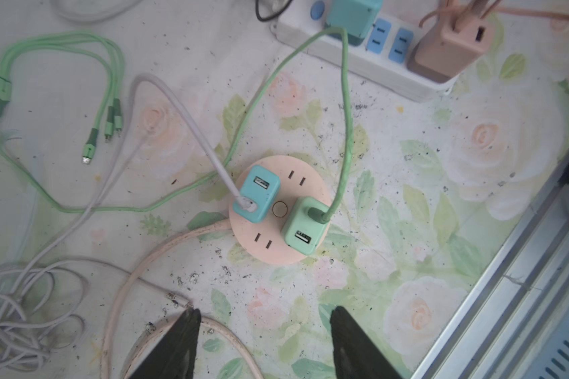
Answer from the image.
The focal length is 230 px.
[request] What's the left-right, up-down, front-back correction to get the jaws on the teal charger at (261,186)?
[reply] left by 0.1 cm, up by 1.3 cm, forward by 10.0 cm
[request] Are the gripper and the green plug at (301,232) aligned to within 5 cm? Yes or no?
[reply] yes
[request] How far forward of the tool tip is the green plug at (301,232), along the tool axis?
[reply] roughly 8.3 cm
